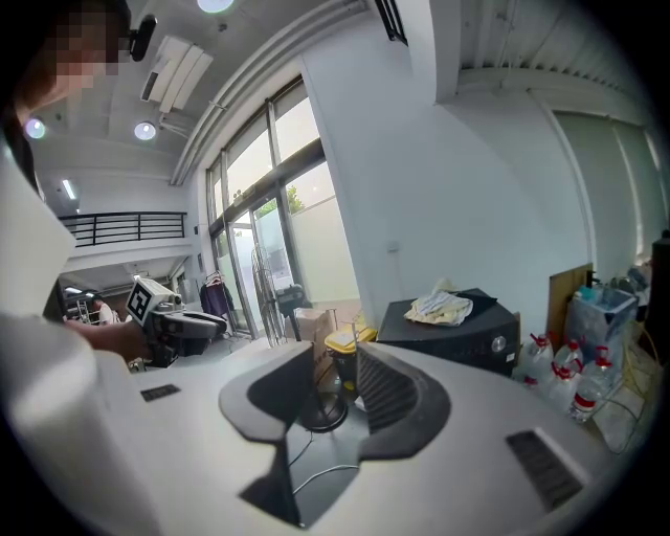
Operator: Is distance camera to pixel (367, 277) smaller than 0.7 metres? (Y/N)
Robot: N
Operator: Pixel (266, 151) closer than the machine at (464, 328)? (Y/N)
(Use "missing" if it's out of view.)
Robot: N
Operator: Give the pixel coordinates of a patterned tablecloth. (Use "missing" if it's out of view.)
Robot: missing
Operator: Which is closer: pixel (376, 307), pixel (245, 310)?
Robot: pixel (376, 307)
